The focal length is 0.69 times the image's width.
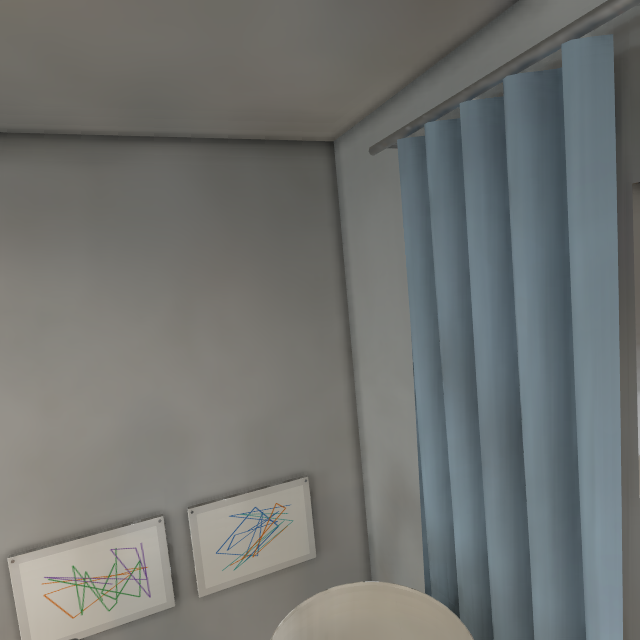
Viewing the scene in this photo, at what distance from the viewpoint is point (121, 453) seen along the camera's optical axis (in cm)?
111.7

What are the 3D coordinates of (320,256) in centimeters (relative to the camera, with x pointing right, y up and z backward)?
(0.1, 18.2, -128.9)

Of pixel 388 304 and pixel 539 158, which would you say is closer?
pixel 539 158

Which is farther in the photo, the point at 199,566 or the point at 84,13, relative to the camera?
the point at 199,566

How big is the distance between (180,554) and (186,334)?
0.584m

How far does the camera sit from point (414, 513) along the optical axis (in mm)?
1125

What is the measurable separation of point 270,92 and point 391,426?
839mm

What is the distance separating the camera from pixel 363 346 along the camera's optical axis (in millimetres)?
1271

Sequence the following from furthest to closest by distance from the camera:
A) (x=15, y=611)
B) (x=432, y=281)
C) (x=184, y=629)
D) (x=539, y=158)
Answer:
1. (x=184, y=629)
2. (x=15, y=611)
3. (x=432, y=281)
4. (x=539, y=158)

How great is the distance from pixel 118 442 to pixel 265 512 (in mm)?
442

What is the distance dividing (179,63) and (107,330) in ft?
2.070

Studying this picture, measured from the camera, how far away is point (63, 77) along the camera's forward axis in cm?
76.8

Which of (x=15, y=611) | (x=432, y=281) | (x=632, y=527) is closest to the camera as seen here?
(x=632, y=527)

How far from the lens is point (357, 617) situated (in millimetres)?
786

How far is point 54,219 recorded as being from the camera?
1.034 meters

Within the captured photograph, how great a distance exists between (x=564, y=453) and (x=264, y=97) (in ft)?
2.774

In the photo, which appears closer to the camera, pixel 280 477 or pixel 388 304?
pixel 388 304

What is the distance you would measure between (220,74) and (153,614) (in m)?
1.288

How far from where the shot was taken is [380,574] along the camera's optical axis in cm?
135.3

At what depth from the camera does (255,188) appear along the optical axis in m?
1.207

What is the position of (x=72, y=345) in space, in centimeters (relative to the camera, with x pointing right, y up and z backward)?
(-58.6, -6.0, -106.2)

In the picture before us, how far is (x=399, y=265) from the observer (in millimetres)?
1048

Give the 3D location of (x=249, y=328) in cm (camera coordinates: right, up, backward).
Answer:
(-19.2, -2.3, -122.2)
